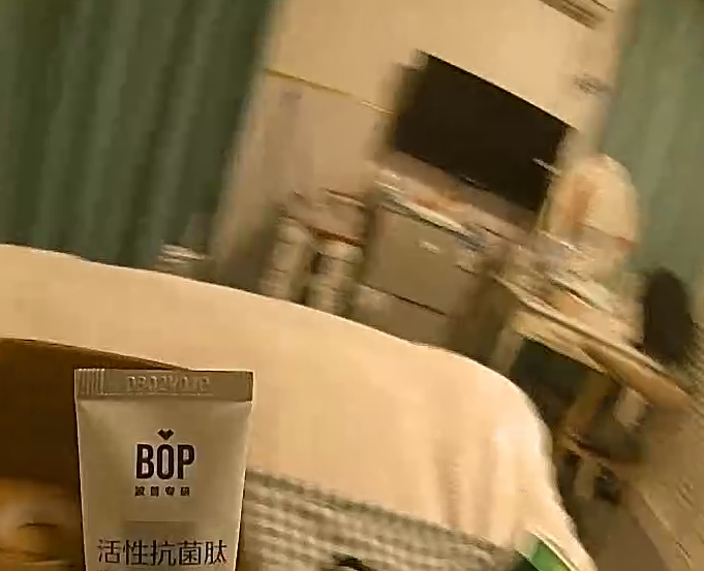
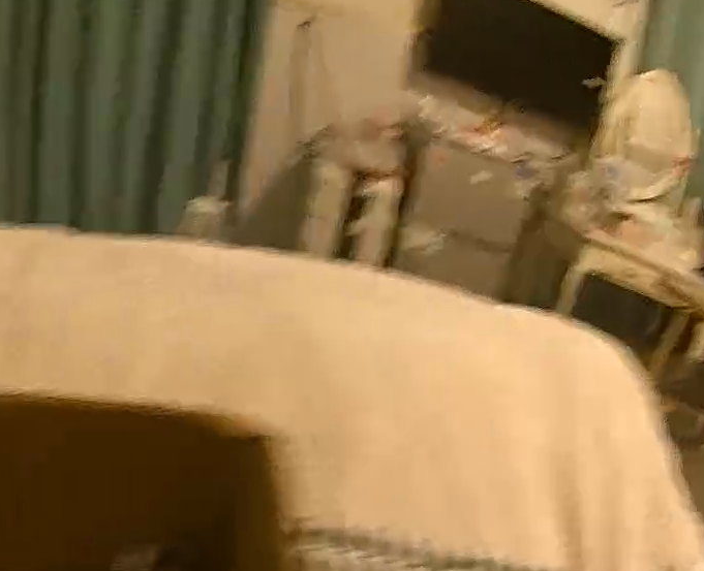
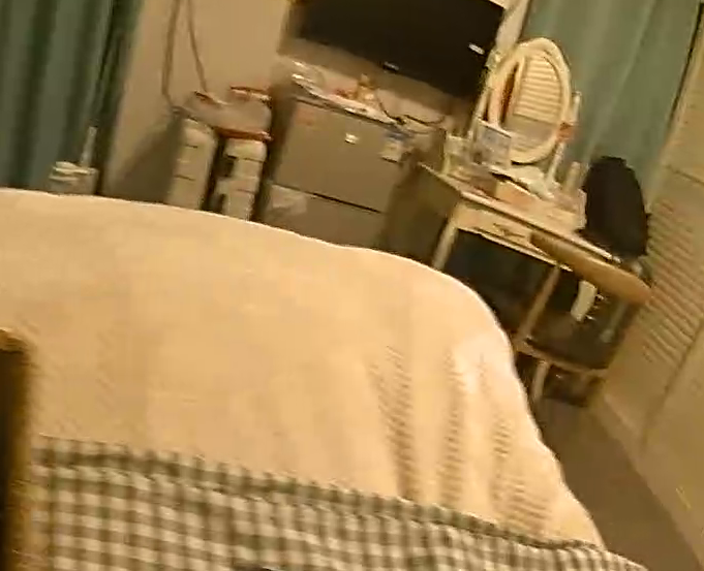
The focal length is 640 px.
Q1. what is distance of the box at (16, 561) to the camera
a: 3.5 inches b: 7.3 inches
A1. b

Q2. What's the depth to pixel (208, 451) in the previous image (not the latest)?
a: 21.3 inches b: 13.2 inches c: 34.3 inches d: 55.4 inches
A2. b

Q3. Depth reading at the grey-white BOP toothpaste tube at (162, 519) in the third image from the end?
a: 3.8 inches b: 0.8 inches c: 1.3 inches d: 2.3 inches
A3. a

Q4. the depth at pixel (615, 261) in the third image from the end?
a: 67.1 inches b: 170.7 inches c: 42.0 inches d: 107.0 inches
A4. d

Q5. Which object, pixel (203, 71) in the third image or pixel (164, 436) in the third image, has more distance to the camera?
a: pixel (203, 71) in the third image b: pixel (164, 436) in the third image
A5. a

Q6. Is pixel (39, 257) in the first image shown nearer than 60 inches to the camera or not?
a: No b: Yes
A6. b

